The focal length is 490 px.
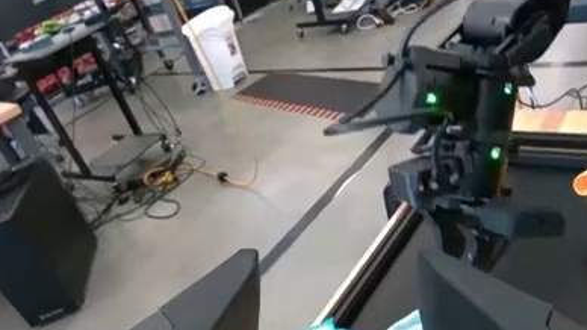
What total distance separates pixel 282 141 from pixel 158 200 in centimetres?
86.5

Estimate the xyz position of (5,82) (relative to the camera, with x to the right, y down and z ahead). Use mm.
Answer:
(-1873, -535, 3188)

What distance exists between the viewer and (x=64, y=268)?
2327mm

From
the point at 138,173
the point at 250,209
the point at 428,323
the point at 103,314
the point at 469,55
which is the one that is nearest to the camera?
the point at 428,323

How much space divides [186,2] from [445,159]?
15.547 ft

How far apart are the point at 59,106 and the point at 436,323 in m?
5.389

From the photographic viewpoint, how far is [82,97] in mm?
4992

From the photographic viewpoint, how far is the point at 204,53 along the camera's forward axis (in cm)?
418.4

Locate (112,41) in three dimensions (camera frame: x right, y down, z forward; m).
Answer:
(-1.229, -0.836, 3.357)

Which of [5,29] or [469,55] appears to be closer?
[469,55]

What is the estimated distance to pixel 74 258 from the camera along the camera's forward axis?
2473mm

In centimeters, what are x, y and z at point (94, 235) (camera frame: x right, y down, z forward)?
(-114.9, 40.7, 281.2)

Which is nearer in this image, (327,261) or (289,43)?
(327,261)

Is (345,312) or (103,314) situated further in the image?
(103,314)

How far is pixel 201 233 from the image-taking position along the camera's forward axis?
257.9 centimetres

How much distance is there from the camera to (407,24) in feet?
14.321

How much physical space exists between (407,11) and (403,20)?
27.1 centimetres

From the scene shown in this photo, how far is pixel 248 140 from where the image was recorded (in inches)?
132.60

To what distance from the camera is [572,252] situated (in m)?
0.622

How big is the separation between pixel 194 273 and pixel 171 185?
97.6 centimetres

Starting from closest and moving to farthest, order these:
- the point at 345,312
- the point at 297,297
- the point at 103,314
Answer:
1. the point at 345,312
2. the point at 297,297
3. the point at 103,314

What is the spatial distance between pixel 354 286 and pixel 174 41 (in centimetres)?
498.7

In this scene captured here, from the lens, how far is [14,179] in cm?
241.2
